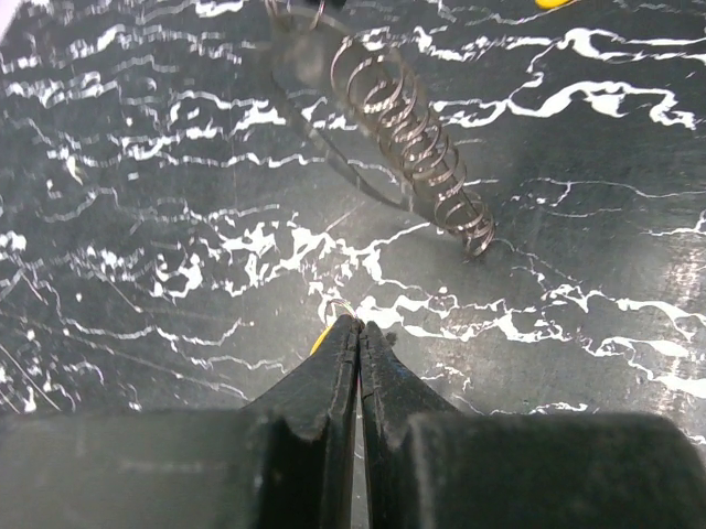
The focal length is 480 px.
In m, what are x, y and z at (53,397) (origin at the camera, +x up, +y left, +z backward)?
(-0.093, 0.210, -0.336)

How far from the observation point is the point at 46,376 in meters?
0.344

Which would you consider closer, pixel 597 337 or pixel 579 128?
pixel 597 337

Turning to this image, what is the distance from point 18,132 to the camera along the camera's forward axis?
1.527 ft

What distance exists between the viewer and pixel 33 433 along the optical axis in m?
0.033

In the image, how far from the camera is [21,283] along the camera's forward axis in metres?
0.388

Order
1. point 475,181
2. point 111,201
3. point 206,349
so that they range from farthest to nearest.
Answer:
point 111,201 > point 206,349 > point 475,181

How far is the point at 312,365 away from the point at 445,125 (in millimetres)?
235

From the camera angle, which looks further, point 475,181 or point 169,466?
point 475,181

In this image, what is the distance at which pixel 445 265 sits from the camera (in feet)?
0.877

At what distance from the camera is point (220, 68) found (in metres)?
0.392

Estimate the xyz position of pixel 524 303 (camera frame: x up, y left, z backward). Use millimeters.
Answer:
(-20, -89, -245)

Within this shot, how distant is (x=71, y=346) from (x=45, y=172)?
17.7 centimetres

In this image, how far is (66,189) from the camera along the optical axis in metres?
0.410

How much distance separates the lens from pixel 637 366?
0.217m

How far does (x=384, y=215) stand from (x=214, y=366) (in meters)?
0.141

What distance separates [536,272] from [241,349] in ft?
0.587

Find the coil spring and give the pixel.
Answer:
(415, 144)
